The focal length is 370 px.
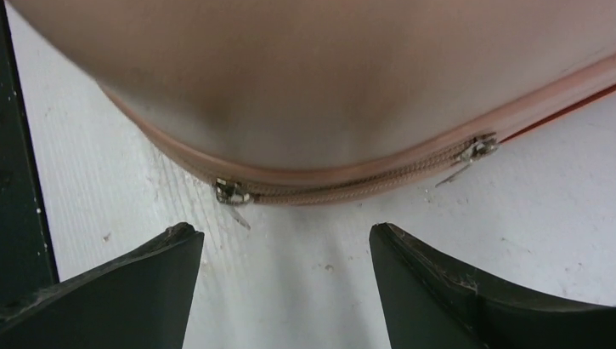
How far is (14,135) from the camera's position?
248 mm

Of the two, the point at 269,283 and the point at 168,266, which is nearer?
the point at 168,266

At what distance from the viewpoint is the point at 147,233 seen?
0.240 m

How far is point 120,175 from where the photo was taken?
246 mm

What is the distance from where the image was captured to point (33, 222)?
0.240 metres

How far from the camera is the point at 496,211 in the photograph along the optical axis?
0.244m

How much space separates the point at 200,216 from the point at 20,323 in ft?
0.639

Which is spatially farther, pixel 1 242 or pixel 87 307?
pixel 1 242

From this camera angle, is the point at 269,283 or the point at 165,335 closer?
the point at 165,335

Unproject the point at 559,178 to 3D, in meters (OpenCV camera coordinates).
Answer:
(0.165, 0.003, 0.248)

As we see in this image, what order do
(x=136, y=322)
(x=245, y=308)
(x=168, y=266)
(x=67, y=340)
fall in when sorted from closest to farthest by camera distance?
1. (x=67, y=340)
2. (x=136, y=322)
3. (x=168, y=266)
4. (x=245, y=308)

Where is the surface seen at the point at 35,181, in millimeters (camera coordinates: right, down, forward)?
(-189, 5, 244)

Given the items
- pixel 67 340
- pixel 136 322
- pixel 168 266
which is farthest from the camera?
pixel 168 266

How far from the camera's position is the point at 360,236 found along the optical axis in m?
0.241

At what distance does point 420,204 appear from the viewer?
245mm

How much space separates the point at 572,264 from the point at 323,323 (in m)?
0.164

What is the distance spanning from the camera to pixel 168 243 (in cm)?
11.3

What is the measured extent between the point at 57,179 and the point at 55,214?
24 millimetres

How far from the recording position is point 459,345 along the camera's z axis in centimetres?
7.3

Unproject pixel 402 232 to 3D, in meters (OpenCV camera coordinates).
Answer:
(0.032, 0.020, 0.128)

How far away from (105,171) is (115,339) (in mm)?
199
